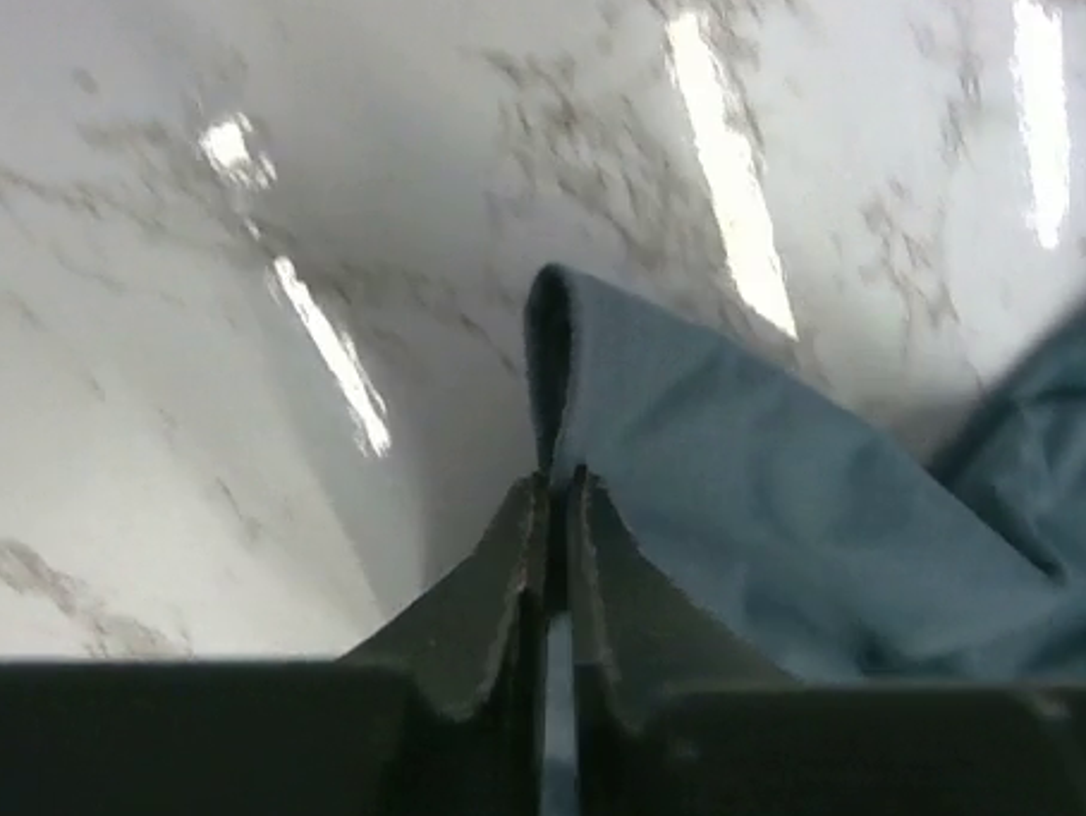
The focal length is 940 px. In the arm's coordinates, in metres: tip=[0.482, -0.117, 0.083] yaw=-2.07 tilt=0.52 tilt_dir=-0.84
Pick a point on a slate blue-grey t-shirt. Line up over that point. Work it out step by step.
Slate blue-grey t-shirt: at (747, 491)
Where the gripper would land: (505, 345)
Error right in the image ≈ 0.053 m
Error up in the image ≈ -0.035 m
Image right, in the arm's axes = (cos(yaw), sin(yaw)) = (cos(-2.07), sin(-2.07)) = (-0.479, -0.878)
Image up, in the arm's axes = (-sin(yaw), cos(yaw)) = (0.878, -0.479)
Move = error right × image right + error up × image up = 0.053 × (-0.479, -0.878) + (-0.035) × (0.878, -0.479) = (-0.056, -0.030) m
Goal = tip + move = (0.482, -0.117) + (-0.056, -0.030) = (0.426, -0.147) m
Distance to move = √((-0.056)² + (-0.030)²) = 0.064 m
Lined up already (within 0.02 m)? 0.064 ≥ 0.02, so no
